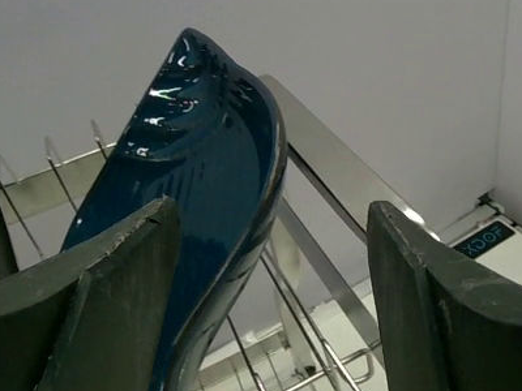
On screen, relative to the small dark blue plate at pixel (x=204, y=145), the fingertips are lower.
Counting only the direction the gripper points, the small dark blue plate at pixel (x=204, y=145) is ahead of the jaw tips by 85 millimeters.
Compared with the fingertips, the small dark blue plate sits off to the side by 38 millimeters to the left.
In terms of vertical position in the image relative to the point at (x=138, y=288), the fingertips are further up.
